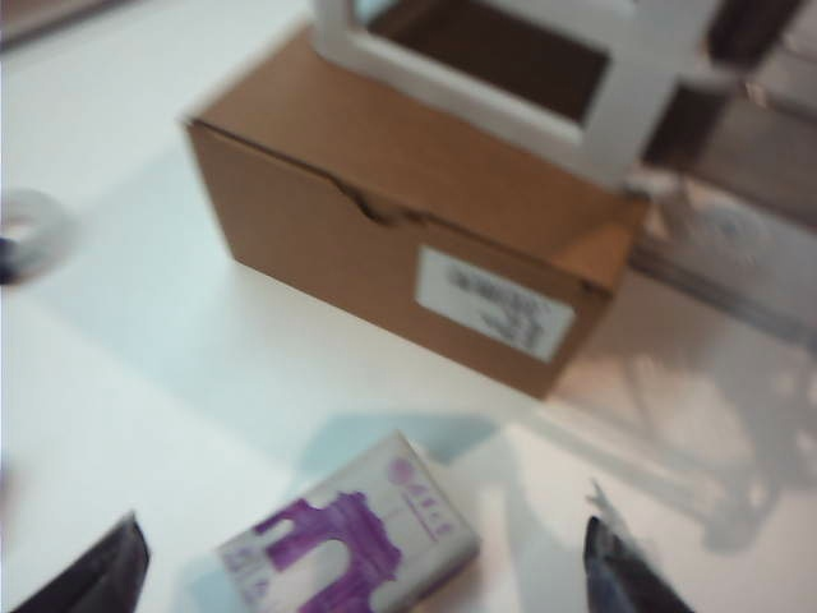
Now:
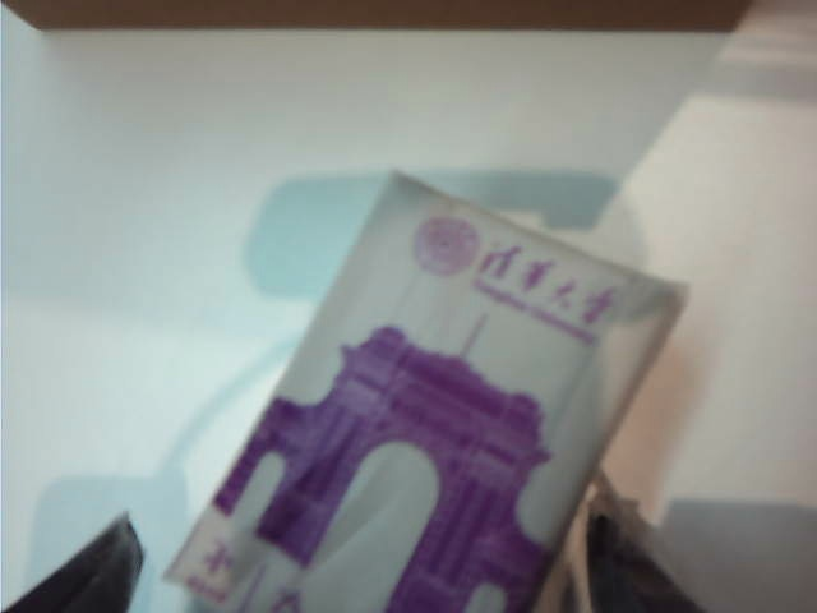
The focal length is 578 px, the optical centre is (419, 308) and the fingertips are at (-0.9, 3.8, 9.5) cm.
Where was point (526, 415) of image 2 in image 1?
[394, 557]
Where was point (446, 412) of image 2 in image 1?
[365, 539]
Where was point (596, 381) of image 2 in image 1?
[429, 558]
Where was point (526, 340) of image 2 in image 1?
[410, 527]
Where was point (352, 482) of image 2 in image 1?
[315, 548]
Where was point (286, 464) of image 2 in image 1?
[293, 527]
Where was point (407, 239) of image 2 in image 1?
[386, 460]
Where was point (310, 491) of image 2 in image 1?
[297, 542]
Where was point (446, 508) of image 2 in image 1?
[345, 579]
